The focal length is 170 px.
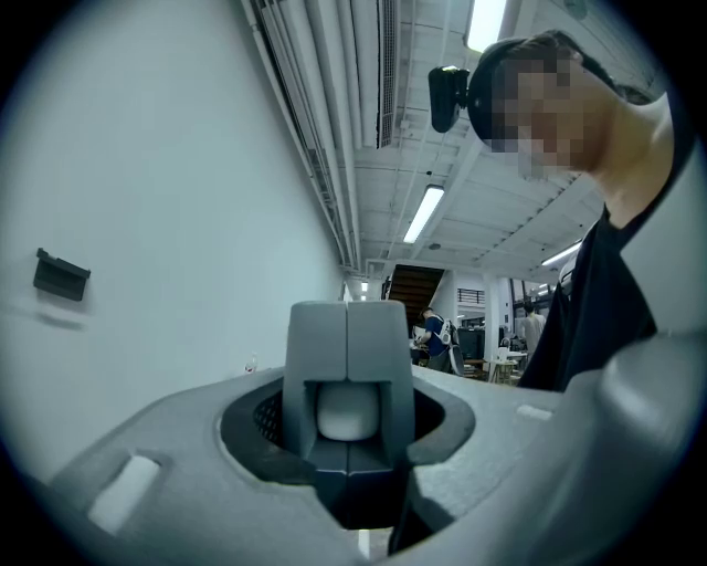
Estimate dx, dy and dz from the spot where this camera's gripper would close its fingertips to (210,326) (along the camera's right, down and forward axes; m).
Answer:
(-0.732, 0.192, 0.608)

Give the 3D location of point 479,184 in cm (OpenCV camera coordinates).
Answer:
(165.9, -121.2, 159.9)

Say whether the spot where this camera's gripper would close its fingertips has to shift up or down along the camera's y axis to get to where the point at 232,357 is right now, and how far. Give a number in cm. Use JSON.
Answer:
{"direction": "down", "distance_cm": 43.3}

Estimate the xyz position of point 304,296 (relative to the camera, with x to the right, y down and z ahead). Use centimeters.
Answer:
(-54.3, 20.6, 203.8)

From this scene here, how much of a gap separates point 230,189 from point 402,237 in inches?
116.68

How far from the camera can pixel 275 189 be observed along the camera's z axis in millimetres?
1191

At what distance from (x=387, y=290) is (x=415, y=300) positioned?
0.85m

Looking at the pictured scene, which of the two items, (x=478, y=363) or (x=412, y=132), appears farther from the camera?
(x=478, y=363)

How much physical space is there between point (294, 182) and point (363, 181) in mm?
965

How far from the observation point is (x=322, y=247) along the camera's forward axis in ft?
8.34

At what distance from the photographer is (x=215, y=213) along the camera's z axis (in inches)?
27.43

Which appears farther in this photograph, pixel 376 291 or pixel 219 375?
pixel 376 291

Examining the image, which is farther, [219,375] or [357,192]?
[357,192]

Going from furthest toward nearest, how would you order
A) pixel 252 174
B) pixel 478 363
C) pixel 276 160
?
pixel 478 363 → pixel 276 160 → pixel 252 174

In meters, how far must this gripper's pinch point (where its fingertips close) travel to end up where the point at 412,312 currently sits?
4.97

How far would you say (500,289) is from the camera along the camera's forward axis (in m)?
3.63

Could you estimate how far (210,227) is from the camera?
2.228 feet

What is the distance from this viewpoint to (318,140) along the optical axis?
1.25 m

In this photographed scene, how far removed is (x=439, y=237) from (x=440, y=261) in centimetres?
102.6

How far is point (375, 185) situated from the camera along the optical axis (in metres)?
2.02

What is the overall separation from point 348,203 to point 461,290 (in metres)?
3.84

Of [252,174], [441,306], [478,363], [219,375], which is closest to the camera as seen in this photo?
[219,375]

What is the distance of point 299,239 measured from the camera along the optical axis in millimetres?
1771

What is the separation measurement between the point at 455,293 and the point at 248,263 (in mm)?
4065

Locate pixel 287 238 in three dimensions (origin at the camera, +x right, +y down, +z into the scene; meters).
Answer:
(-0.567, -0.398, 1.502)

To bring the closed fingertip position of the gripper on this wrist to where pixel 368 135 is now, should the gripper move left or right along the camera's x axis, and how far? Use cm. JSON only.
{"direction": "right", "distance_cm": 17.4}

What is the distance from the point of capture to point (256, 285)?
1121 mm
